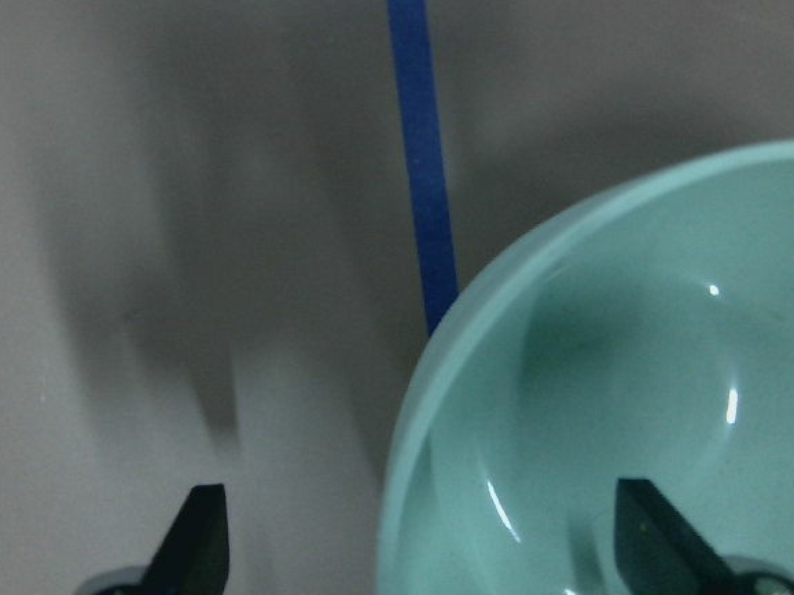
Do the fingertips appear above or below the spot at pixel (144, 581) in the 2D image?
above

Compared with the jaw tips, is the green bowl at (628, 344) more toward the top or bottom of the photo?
top

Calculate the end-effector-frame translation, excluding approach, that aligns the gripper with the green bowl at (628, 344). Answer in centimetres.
5.8 right, 3.5 up

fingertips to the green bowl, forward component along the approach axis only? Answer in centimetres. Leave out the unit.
1.7

